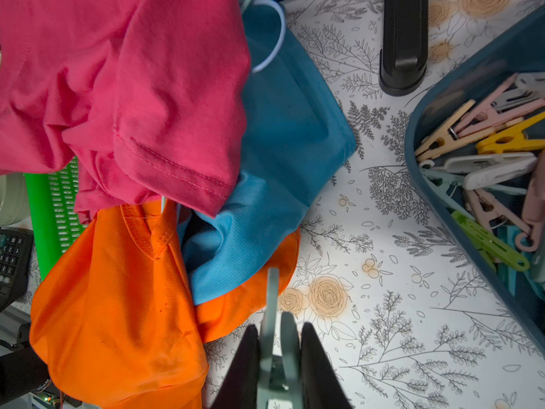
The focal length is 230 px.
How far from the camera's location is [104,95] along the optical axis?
0.157 meters

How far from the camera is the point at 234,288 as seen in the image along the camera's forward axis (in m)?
0.157

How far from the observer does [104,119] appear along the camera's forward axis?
16.3 centimetres

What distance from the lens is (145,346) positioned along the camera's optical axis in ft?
0.552

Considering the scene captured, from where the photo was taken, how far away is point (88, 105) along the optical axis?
17.8 centimetres

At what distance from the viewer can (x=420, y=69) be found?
203mm

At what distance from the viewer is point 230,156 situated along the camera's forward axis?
15.0cm

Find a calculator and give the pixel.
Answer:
[0, 261]

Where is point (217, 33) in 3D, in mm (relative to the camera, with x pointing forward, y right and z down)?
(141, -33, -97)

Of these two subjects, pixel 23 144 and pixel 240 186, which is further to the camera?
pixel 23 144

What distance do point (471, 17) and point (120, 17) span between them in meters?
0.296

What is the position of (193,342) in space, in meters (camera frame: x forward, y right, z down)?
(0.174, -0.059, 0.097)

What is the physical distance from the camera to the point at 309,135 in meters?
0.221

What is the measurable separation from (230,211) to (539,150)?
0.258 meters

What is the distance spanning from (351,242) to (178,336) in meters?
0.172

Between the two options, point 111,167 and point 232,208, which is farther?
point 111,167

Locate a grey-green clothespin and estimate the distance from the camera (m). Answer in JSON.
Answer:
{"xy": [271, 310], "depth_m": 0.086}

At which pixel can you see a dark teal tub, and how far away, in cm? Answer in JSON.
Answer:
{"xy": [443, 89], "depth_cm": 16.1}

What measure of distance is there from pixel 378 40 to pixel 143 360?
350 mm

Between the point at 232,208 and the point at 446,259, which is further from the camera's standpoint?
the point at 446,259
